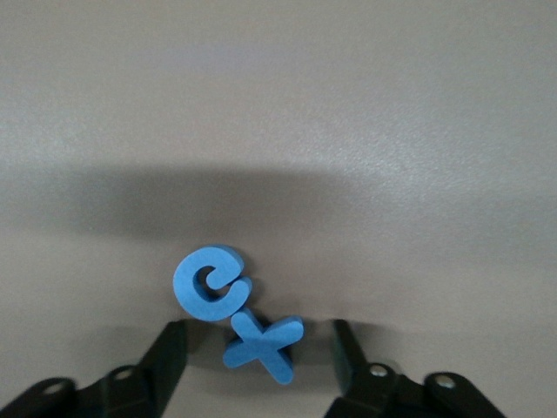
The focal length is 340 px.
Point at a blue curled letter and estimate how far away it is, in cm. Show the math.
Location: (204, 306)
Opposite edges: (195, 251), (228, 316)
Span in the image = sqrt((228 - 195)**2 + (316 - 251)**2) = 73 px
True span ~ 3.1 cm
Distance = focal length * true span / span in the image = 340 * 3.1 / 73 = 14.4 cm
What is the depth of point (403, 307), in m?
0.147
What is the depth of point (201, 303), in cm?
14.3
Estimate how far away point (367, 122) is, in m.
0.142
